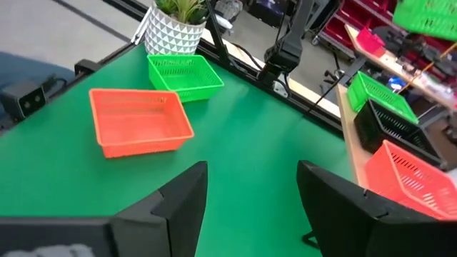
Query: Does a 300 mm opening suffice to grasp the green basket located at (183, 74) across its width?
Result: yes
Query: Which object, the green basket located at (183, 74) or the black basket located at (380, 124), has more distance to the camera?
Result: the green basket
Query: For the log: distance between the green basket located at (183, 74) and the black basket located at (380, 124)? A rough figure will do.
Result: 18 in
